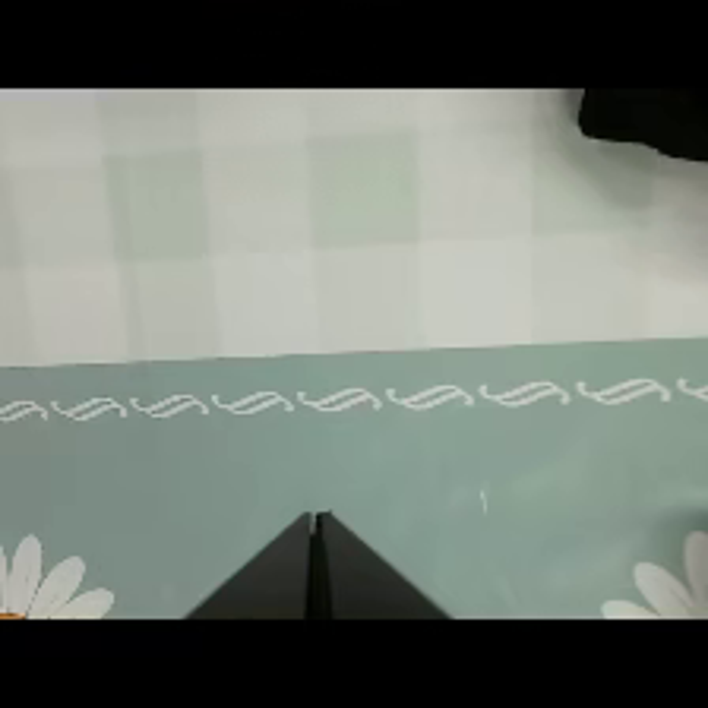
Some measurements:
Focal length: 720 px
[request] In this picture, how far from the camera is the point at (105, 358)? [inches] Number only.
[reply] 12.2
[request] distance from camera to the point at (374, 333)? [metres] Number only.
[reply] 0.288
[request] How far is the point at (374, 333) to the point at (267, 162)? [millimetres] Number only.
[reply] 78
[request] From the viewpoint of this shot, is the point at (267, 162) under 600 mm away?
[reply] yes
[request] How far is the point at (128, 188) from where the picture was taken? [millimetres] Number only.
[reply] 289
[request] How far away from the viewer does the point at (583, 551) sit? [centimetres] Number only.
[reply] 29.3
